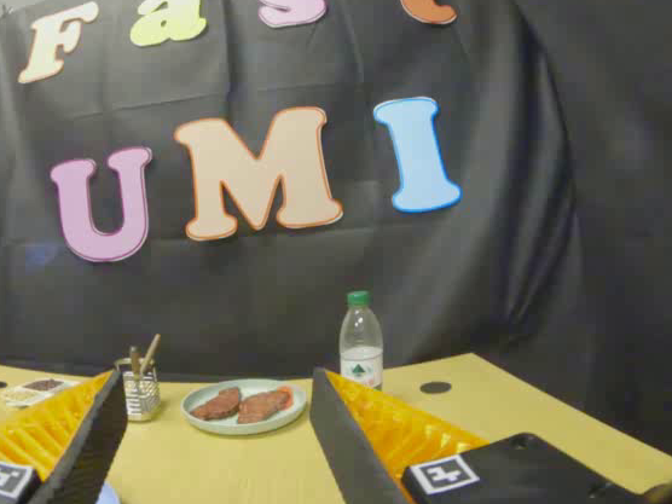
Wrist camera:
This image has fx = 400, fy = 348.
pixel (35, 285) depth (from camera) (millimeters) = 859
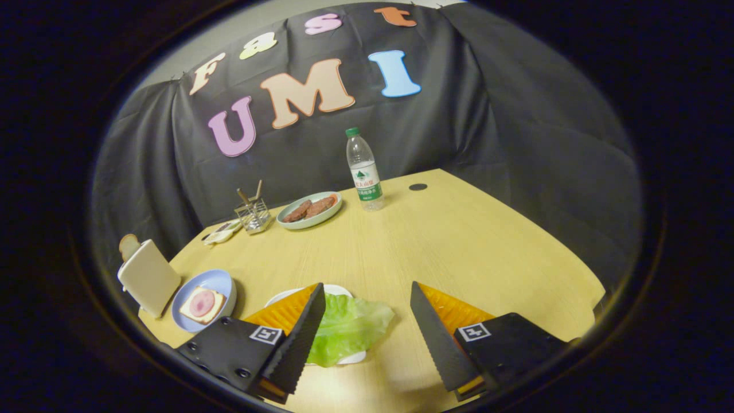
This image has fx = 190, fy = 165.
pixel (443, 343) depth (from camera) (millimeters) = 67
